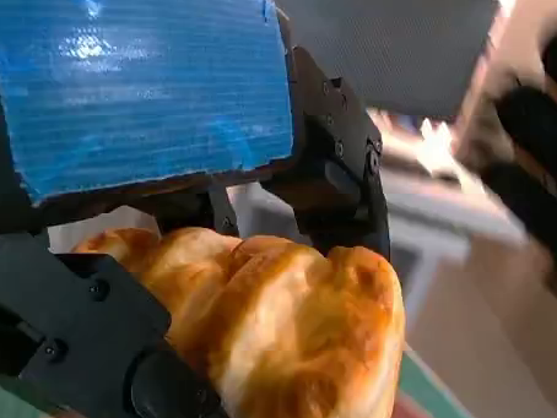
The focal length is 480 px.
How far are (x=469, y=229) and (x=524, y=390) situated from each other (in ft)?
4.225

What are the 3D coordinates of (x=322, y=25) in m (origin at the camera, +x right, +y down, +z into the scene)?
(0.105, -0.438, 1.170)

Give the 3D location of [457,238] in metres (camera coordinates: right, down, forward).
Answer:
(0.412, 0.068, 1.094)

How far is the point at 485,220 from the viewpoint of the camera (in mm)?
1067

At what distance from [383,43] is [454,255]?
21.71 inches

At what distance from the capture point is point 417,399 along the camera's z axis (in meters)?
0.426

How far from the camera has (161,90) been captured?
0.223 feet

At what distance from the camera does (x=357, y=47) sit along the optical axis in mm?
1205

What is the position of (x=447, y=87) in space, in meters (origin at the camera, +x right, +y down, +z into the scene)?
(0.452, -0.324, 1.290)

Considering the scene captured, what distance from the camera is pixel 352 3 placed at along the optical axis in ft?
3.807

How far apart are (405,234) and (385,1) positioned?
56.3cm

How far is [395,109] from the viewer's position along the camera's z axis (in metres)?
1.290

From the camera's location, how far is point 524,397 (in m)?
1.913

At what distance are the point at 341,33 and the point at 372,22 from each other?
8.1cm

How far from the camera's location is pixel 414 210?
108.4 centimetres

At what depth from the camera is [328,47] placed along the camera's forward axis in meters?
1.194
